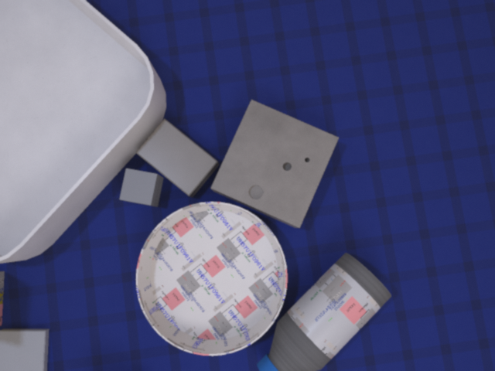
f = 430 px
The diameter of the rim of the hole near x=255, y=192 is 0.014 m.
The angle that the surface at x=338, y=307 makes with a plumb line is 78 deg.
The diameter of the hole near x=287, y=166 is 0.008 m.
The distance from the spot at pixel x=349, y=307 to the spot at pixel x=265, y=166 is 0.148 m.
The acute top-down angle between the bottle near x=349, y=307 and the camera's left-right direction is 45 deg.
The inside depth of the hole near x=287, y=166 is 0.007 m.
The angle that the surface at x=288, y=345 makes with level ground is 41 deg.
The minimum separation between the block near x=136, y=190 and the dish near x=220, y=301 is 0.020 m.
